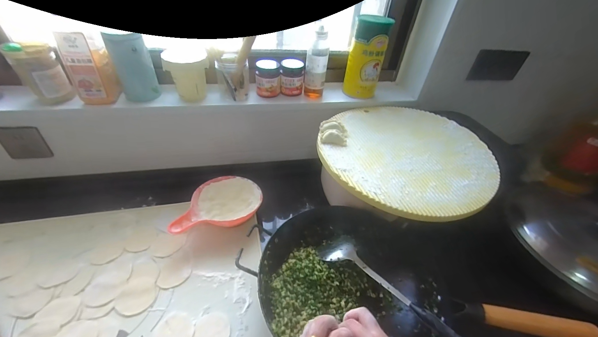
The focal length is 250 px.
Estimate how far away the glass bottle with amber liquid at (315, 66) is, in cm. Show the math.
Endpoints: (321, 24), (311, 98)
Actual size: about 20.4 cm
Size in the image = sqrt((321 - 311)^2 + (98 - 24)^2) = 75 px
Distance from the camera = focal length * actual size / size in the image = 250 * 20.4 / 75 = 68.0 cm
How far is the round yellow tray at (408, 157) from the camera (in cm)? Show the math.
Endpoints: (316, 141), (500, 183)
Actual size: about 44.0 cm
Size in the image = sqrt((500 - 316)^2 + (183 - 141)^2) = 189 px
Distance from the camera = focal length * actual size / size in the image = 250 * 44.0 / 189 = 58.2 cm
